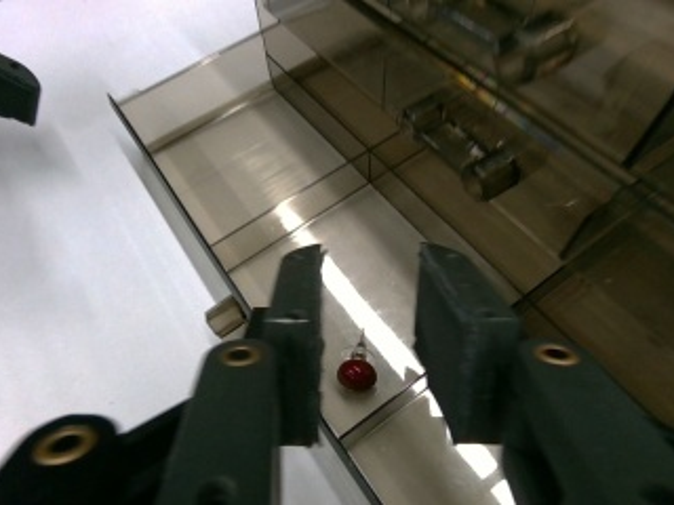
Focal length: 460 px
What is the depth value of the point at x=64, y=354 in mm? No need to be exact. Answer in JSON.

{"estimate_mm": 150}

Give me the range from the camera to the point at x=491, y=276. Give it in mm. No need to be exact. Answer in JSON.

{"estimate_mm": 141}

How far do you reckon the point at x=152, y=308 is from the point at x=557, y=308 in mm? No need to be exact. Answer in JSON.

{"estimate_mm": 128}

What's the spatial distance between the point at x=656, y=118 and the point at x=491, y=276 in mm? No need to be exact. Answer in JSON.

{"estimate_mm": 71}

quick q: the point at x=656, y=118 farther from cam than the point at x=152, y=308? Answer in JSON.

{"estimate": false}

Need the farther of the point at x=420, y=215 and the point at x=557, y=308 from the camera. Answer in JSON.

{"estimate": "point at x=420, y=215"}

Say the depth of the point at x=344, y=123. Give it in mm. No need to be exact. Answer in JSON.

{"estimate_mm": 173}

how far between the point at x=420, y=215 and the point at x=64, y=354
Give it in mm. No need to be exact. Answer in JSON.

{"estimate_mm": 129}

